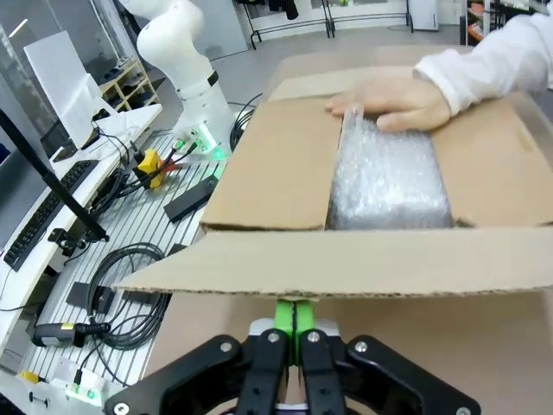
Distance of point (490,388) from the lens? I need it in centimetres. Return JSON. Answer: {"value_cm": 20.0}
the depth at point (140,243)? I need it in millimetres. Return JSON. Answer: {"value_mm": 648}
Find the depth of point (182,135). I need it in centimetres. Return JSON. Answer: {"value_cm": 81.3}
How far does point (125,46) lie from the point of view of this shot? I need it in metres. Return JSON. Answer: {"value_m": 2.442}
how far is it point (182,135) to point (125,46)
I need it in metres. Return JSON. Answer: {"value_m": 2.406}
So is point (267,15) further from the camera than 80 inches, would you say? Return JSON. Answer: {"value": true}
